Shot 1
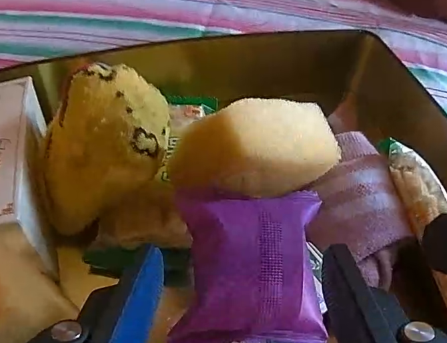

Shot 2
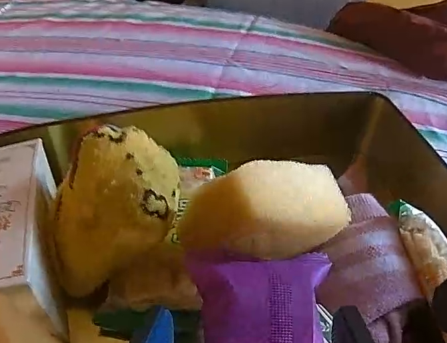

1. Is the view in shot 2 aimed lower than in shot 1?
No.
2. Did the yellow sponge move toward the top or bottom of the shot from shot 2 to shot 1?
Top.
